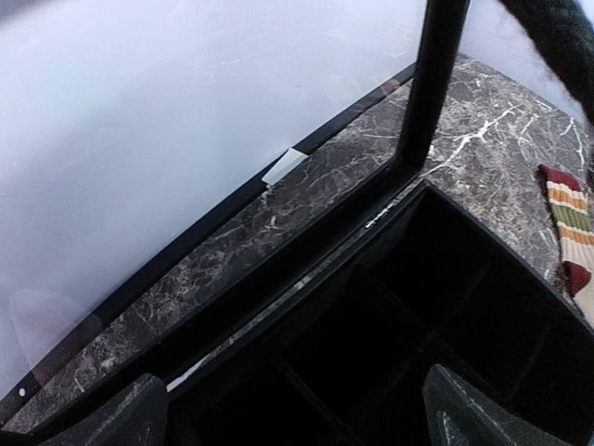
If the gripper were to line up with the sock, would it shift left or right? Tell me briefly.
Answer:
The sock? right.
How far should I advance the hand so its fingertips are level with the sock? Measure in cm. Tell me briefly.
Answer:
About 24.1 centimeters, forward only.
